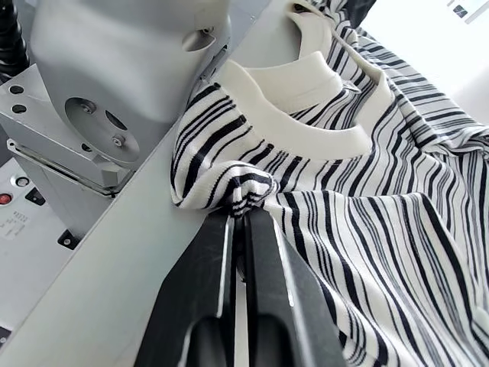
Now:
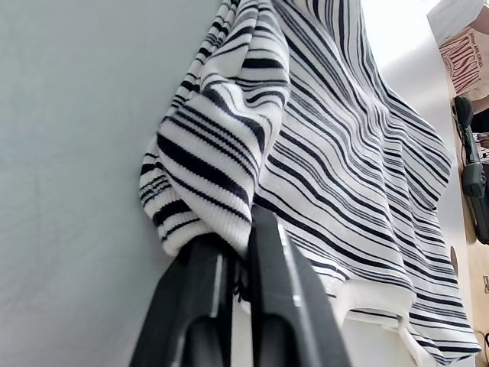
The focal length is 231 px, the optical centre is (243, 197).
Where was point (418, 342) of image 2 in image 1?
out of view
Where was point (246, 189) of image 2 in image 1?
moved
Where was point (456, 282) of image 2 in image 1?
out of view
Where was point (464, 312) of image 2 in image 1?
out of view
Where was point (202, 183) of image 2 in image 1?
moved
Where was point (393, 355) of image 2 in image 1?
out of view
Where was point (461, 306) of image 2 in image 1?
out of view
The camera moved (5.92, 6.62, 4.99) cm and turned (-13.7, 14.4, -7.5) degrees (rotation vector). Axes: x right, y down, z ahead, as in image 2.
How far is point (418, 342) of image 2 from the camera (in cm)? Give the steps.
Same point in image 1: out of view, so can't triangulate
Depth by eye: about 17.9 cm
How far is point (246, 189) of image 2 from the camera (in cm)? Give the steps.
Same point in image 1: it moved, so can't triangulate
Depth by eye: about 7.2 cm
